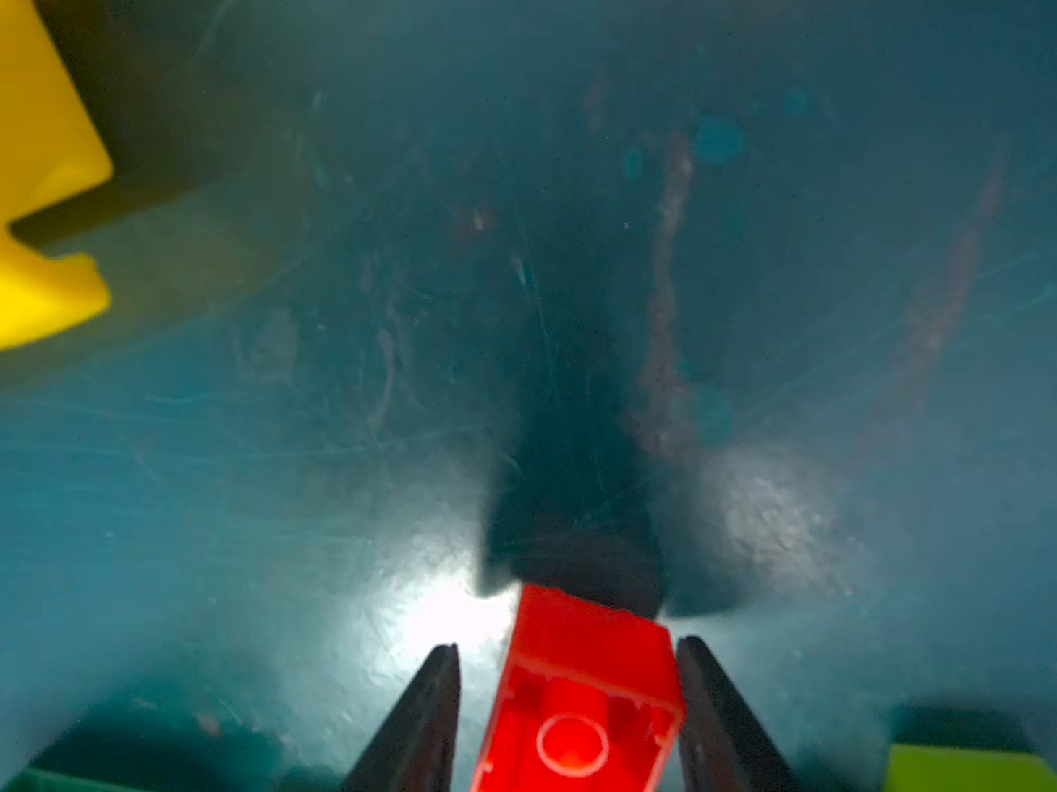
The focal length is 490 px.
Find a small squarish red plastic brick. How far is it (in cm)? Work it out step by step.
Location: (586, 718)
Opposite edges: (498, 691), (672, 744)
Apparent size = √((672 − 498)² + (744 − 691)²) = 182 px
True size ≈ 3.1 cm
Depth = focal length × true size ÷ apparent size = 490 × 3.1 ÷ 182 = 8.3 cm
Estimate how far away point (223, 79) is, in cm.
8.7
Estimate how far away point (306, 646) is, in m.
0.11
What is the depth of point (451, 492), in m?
0.10
